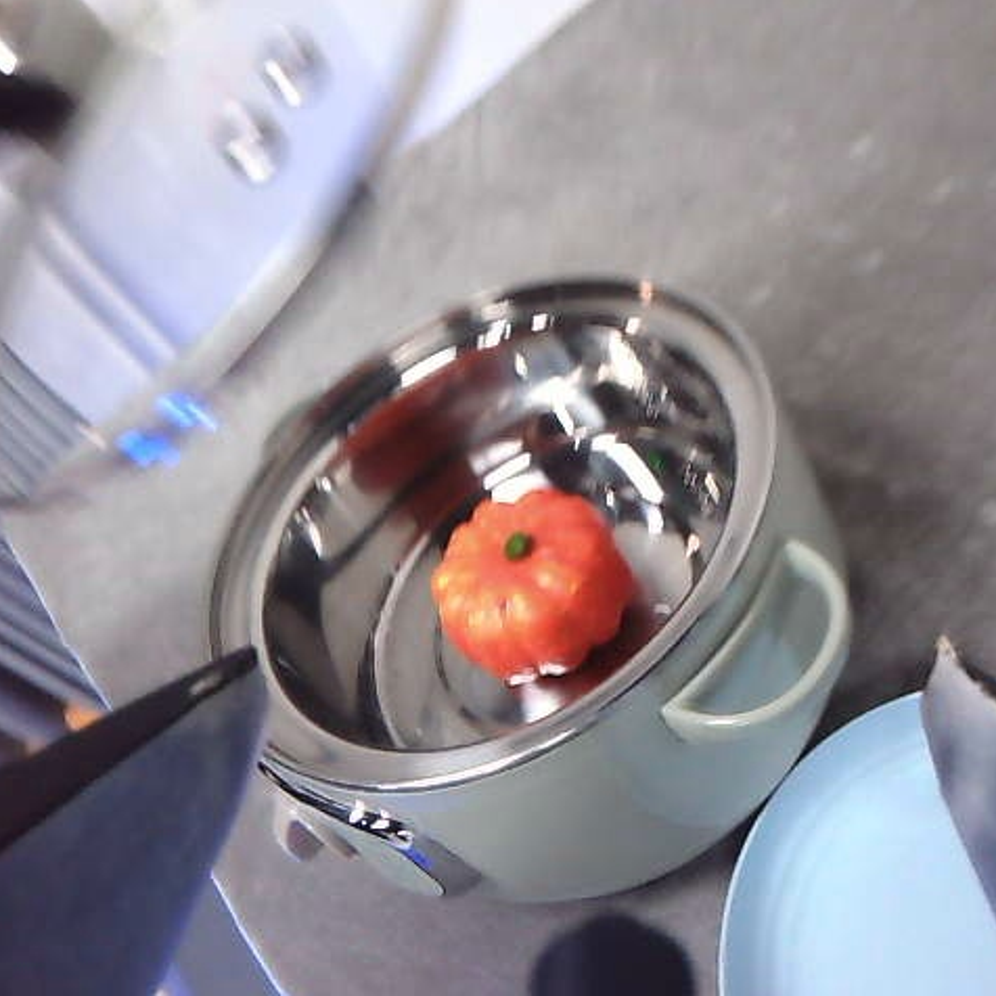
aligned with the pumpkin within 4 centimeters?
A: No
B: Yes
A
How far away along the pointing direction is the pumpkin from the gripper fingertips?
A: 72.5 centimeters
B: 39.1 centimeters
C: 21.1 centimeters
C
